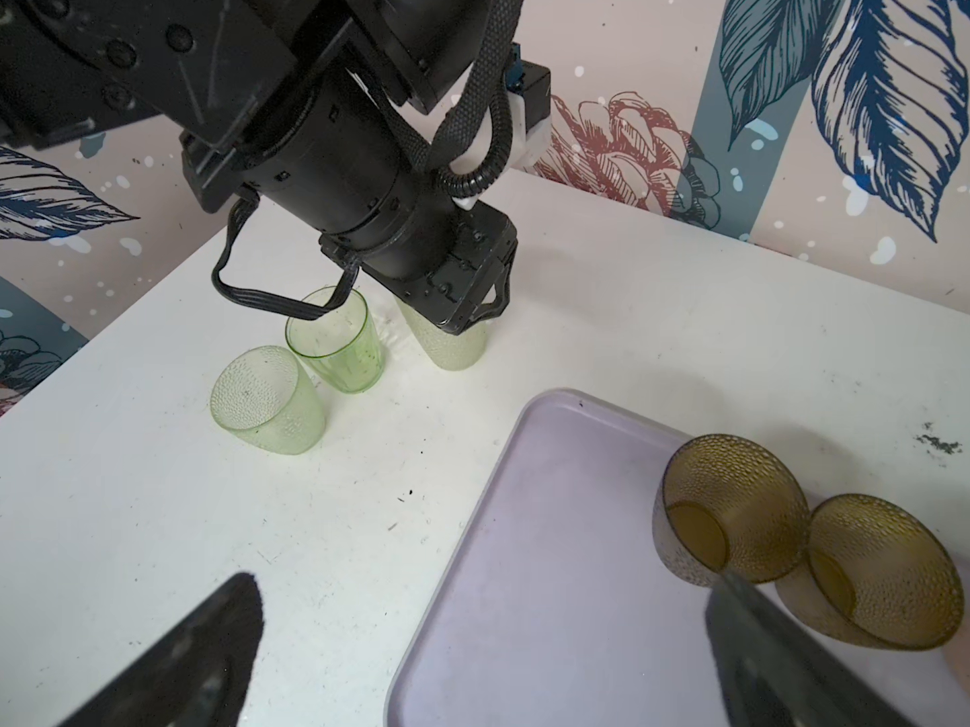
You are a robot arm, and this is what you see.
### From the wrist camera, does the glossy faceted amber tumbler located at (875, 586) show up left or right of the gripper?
Looks like right.

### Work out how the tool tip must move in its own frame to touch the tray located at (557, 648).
The gripper should go 5.1 cm right, 23.1 cm down and 12.4 cm forward.

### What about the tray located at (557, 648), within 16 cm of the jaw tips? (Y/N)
N

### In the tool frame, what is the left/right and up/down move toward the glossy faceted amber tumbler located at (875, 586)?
Move 25.0 cm right and 17.6 cm down.

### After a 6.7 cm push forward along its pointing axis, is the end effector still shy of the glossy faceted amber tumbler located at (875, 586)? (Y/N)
Y

